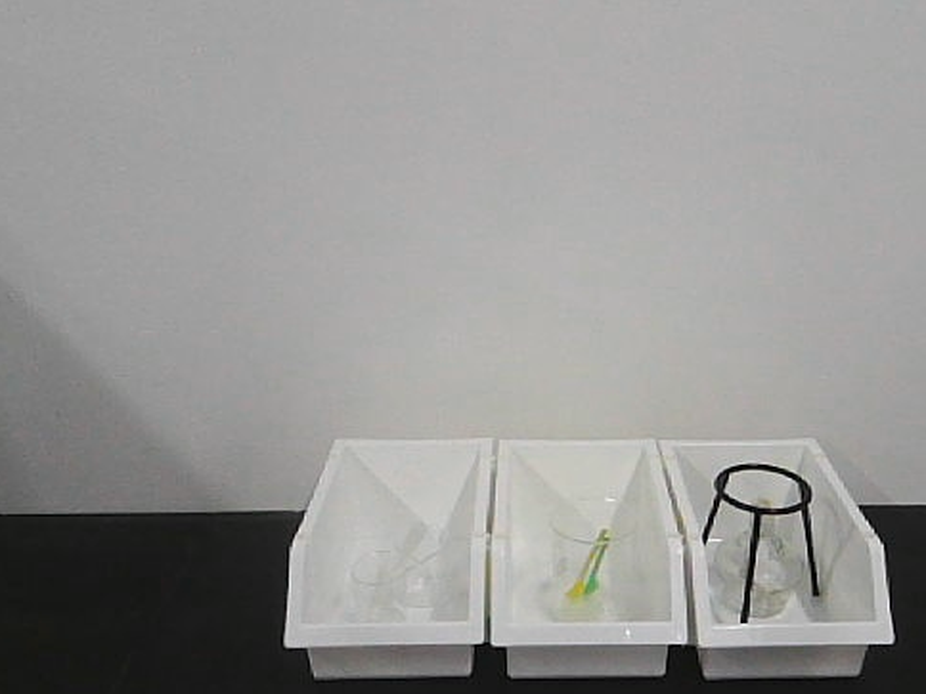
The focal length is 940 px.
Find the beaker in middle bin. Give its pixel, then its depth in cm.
(582, 543), 93.6 cm
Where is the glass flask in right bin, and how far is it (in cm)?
(777, 587), 85.8 cm
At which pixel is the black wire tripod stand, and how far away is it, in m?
(743, 467), 0.914 m
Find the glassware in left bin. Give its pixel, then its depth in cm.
(385, 584), 87.5 cm
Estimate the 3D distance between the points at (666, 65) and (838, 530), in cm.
43.8
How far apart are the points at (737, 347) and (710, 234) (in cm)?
11.8
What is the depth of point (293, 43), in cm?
82.8
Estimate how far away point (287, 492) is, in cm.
100.9
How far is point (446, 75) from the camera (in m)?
0.83
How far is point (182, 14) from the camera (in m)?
0.81
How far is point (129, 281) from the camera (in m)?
0.92
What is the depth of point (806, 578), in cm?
87.8
